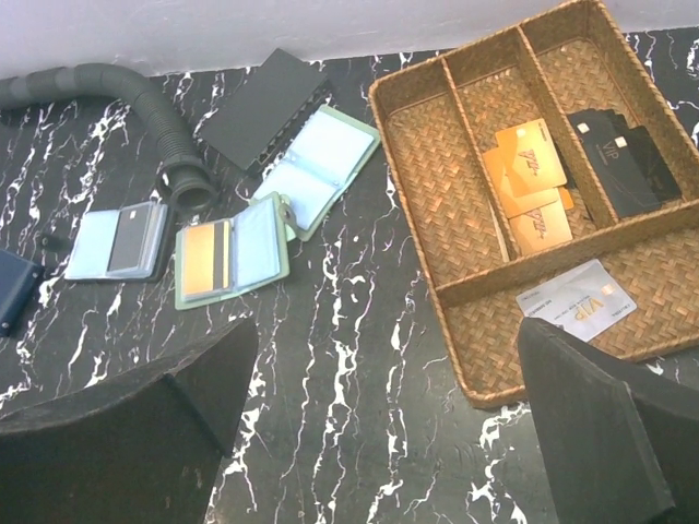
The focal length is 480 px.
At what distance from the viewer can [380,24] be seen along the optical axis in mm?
573

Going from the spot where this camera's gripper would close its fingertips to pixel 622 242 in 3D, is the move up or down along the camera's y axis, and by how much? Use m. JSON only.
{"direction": "up", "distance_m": 0.038}

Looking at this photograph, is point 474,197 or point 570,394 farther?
point 474,197

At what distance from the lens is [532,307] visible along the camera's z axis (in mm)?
430

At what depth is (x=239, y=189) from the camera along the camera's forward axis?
1.999ft

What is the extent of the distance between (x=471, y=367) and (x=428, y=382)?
0.04m

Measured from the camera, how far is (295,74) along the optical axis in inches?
24.23

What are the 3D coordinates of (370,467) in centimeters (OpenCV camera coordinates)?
(2.1, 19.2, 43.9)

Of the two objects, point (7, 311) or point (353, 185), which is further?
point (7, 311)

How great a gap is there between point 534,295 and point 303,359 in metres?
0.24

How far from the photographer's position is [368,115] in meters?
0.58

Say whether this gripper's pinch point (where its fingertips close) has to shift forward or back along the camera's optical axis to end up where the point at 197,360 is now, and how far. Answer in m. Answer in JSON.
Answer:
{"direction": "back", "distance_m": 0.040}

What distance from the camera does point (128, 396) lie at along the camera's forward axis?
8.8 cm

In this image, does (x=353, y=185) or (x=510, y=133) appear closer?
(x=510, y=133)

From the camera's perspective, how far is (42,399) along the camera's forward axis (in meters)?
0.61

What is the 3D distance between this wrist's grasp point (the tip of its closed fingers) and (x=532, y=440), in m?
0.32

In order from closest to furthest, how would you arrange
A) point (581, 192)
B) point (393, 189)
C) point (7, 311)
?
1. point (581, 192)
2. point (393, 189)
3. point (7, 311)

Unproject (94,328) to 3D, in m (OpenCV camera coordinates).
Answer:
(-0.316, 0.083, 0.617)

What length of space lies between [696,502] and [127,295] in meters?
0.64

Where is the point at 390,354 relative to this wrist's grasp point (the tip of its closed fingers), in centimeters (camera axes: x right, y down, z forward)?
(3.0, 7.1, 32.1)

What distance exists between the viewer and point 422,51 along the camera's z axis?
0.59 m

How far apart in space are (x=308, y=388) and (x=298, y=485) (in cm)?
9.2

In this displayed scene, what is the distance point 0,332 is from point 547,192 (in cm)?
69.9

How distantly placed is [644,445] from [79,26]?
2.681 ft

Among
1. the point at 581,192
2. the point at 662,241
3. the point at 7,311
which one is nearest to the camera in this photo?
the point at 662,241

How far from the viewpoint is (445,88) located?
53.9 centimetres

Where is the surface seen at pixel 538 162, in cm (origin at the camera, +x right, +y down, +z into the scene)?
(19.7, -10.4, 47.6)
